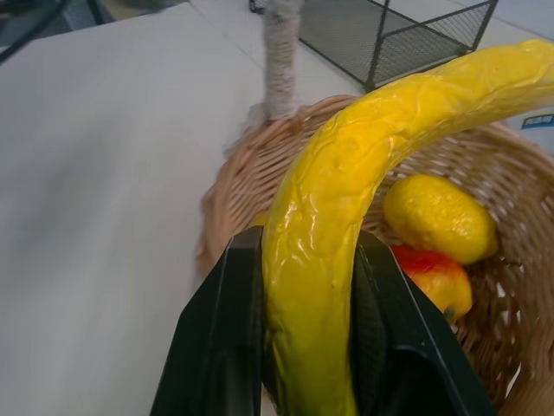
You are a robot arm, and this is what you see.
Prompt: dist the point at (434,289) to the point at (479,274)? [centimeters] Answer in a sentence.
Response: It's about 5.6 cm.

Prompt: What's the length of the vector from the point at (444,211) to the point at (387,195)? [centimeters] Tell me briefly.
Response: Looks like 3.7 cm.

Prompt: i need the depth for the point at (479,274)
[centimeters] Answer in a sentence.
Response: It's about 21.8 cm away.

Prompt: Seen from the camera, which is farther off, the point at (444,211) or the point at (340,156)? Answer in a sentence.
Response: It would be the point at (444,211).

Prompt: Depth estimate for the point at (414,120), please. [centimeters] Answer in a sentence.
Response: I'd estimate 7.7 cm.

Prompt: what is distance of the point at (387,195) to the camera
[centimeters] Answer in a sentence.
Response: That's 22.8 cm.

